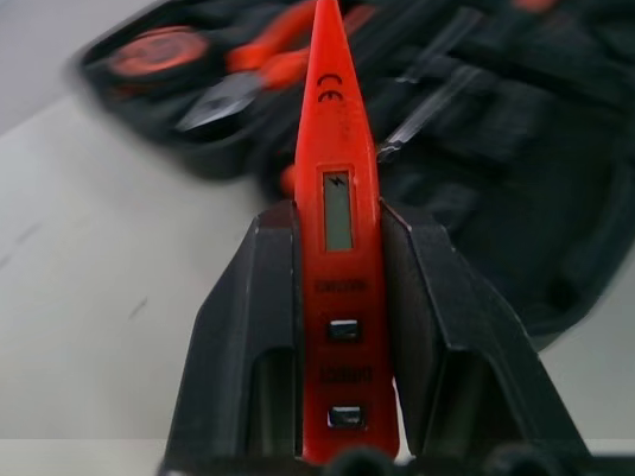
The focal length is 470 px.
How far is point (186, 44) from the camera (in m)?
0.259
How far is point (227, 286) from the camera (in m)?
0.073
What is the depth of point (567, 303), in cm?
15.1
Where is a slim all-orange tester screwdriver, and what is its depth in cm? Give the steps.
Position in the image: (348, 395)
Edge pixels: (297, 208), (379, 205)
Size in pixels = sqrt((379 - 297)^2 + (208 - 205)^2) = 82 px
Physical size ≈ 1.5 cm
Distance = focal length * physical size / size in pixels = 470 * 1.5 / 82 = 8.6 cm
